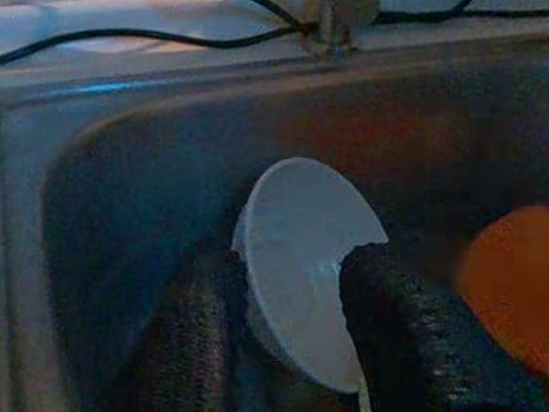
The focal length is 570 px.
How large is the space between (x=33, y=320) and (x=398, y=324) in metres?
0.131

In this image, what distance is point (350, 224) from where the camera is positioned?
412 millimetres

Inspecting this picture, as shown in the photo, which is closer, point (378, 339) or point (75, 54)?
point (378, 339)

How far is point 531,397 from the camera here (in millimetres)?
63

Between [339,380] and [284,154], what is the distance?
154mm

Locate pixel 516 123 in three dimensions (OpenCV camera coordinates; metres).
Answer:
(0.189, -0.064, 0.447)

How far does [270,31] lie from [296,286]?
0.198m

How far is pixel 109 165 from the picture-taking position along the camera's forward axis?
307mm

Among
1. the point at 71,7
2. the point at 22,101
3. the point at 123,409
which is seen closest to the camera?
the point at 123,409

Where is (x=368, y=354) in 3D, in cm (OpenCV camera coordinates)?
(1.5, 2.3, 8.7)

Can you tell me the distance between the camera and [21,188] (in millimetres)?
237

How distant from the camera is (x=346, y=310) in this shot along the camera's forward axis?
0.099 m

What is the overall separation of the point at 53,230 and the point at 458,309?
0.198m

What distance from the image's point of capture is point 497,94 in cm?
43.7

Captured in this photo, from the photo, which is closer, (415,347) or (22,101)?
(415,347)

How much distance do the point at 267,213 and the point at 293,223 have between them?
26 mm

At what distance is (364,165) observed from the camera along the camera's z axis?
42.1cm

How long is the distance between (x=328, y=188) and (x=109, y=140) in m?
0.162

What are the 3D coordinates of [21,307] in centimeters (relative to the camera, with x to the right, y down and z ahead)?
(-7.9, 3.2, 17.1)

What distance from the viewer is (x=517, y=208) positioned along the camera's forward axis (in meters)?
0.478

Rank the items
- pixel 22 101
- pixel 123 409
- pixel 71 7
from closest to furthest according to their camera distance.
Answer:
pixel 123 409, pixel 22 101, pixel 71 7

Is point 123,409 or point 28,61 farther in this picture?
point 28,61

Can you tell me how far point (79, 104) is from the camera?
0.321 meters
